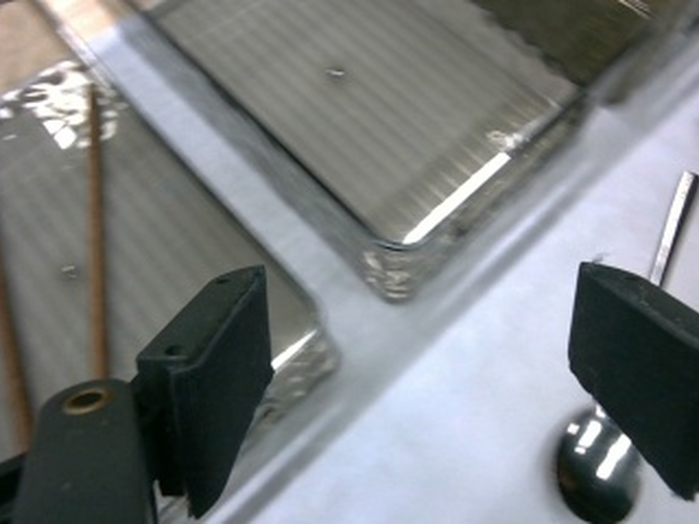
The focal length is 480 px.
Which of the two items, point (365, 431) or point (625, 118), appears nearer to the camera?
point (365, 431)

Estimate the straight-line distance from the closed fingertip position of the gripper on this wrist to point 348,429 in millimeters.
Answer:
123

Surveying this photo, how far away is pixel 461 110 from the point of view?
0.874 feet

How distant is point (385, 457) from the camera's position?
0.683 ft

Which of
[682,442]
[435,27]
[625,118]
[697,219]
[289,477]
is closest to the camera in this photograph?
[682,442]

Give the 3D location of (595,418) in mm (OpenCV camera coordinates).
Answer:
(109, 69, 202)

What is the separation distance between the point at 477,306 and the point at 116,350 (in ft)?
0.575

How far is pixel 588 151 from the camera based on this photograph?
252 mm

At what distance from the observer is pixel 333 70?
28.4 cm

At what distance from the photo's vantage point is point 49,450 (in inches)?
2.28

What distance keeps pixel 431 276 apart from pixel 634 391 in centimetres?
15.7

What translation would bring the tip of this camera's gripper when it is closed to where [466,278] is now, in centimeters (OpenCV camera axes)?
(4.1, 0.1, 12.1)

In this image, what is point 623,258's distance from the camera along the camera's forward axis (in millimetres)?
229

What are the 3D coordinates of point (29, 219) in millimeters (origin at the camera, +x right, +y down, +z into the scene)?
(-173, -23, 269)

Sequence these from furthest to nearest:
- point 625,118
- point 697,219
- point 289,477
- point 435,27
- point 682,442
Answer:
point 435,27, point 625,118, point 697,219, point 289,477, point 682,442

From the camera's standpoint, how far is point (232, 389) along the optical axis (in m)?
0.080

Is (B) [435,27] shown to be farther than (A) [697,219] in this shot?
Yes

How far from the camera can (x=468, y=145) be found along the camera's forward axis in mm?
258

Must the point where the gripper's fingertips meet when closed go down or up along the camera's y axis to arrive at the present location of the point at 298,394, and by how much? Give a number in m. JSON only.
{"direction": "down", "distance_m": 0.050}

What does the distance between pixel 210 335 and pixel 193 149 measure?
0.224 meters

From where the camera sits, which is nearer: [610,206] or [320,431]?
[320,431]

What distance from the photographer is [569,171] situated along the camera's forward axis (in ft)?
0.816

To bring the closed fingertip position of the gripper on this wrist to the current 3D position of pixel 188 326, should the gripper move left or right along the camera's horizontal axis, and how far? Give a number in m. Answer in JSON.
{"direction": "left", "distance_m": 0.043}

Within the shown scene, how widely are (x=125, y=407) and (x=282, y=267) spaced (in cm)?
17.7

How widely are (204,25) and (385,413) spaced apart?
262 millimetres

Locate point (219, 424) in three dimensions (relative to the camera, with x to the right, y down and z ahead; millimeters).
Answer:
(-20, 25, 75)

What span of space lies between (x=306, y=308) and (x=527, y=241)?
0.117 m
